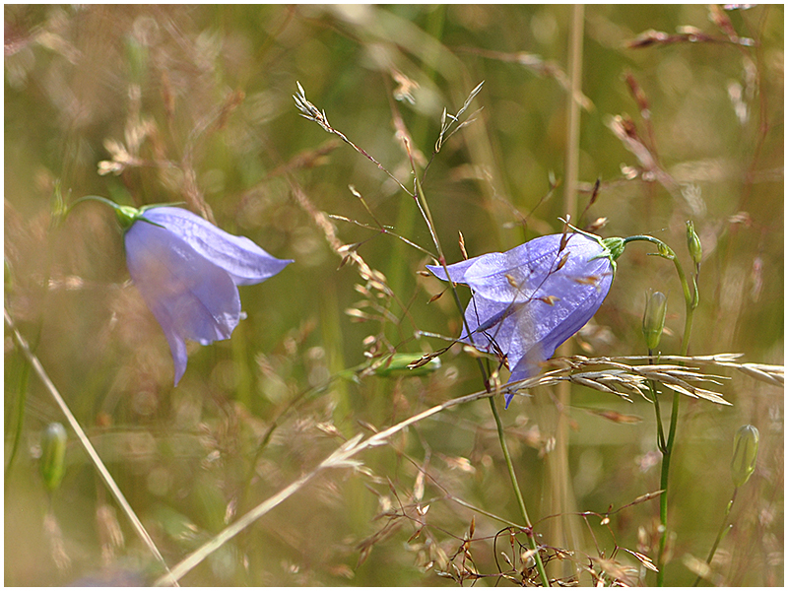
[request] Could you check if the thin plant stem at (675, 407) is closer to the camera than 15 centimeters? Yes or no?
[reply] Yes
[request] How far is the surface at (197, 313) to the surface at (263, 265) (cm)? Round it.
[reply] 1
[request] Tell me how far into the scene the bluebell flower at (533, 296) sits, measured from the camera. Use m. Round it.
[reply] 0.10
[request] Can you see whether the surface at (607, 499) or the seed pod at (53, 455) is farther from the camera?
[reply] surface at (607, 499)
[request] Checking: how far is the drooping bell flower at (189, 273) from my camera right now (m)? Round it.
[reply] 0.12
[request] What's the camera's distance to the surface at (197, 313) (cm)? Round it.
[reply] 12
